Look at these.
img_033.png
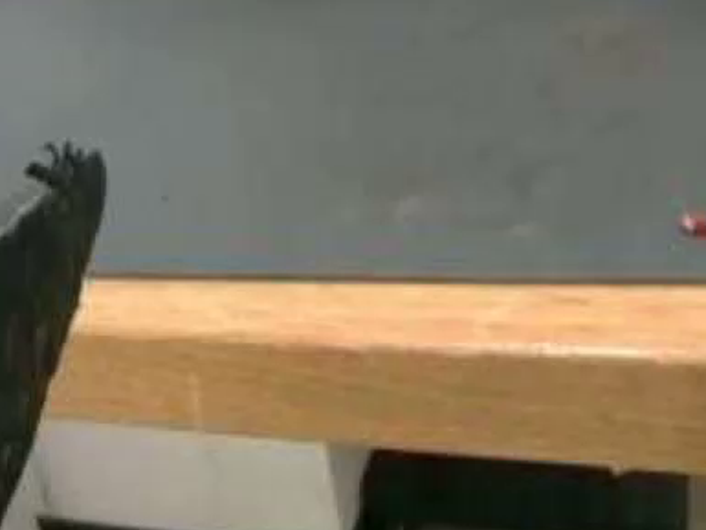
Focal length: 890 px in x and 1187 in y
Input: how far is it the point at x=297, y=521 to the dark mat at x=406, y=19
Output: roughly 92.8 cm
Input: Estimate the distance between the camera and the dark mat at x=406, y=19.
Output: I'd estimate 39.2 cm.
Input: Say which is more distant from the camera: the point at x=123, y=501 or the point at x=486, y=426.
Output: That would be the point at x=123, y=501.
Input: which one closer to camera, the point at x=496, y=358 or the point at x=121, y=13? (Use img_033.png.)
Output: The point at x=496, y=358 is closer to the camera.
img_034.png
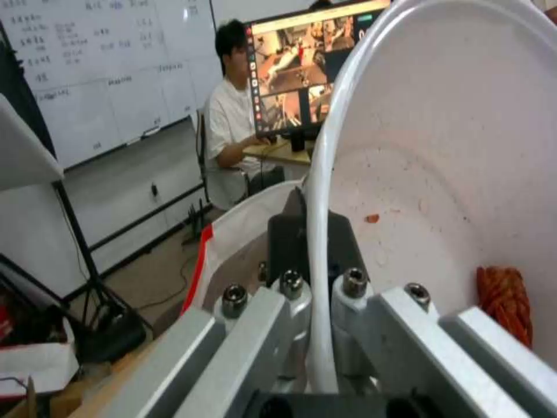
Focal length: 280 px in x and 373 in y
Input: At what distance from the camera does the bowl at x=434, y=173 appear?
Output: Estimated at 22.4 cm.
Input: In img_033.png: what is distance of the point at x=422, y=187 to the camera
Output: Its depth is about 28.5 cm.
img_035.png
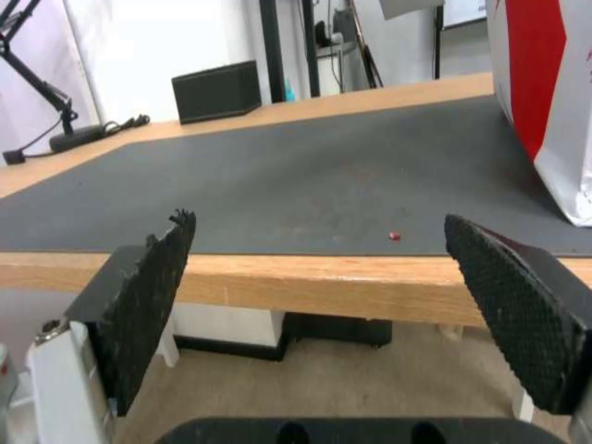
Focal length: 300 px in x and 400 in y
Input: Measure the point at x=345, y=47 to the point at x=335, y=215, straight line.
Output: roughly 235.0 cm
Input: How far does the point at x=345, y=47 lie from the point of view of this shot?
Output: It's about 238.1 cm away.
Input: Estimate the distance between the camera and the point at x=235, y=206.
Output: 34.0 cm from the camera.
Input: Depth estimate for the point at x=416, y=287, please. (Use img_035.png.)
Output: 21.9 cm or so.
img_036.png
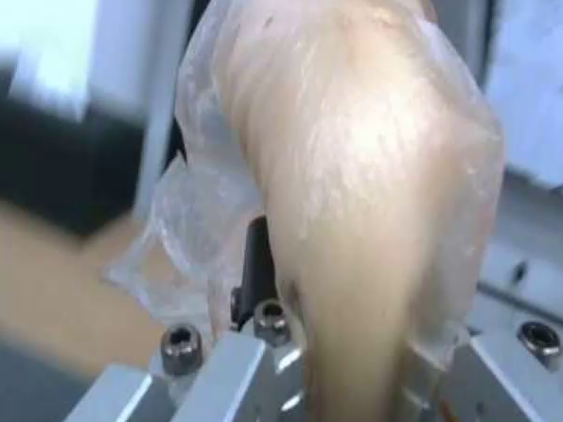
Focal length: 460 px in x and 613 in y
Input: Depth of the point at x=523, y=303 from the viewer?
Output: The point at x=523, y=303 sits about 283.2 cm away.
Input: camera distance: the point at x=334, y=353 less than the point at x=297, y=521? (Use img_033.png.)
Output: Yes
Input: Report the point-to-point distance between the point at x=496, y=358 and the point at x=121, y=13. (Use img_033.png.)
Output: It's about 32.2 cm.
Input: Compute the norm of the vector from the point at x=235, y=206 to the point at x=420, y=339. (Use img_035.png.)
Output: Just about 105.7 cm.
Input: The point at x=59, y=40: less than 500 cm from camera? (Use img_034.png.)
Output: Yes
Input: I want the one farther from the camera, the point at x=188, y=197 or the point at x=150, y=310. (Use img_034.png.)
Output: I think the point at x=188, y=197.
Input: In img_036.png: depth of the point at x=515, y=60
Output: 243.8 cm, roughly.
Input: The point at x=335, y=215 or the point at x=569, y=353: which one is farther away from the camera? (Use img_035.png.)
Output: The point at x=335, y=215 is deeper.
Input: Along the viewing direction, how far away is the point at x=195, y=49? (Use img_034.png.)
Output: Close to 285.2 cm.
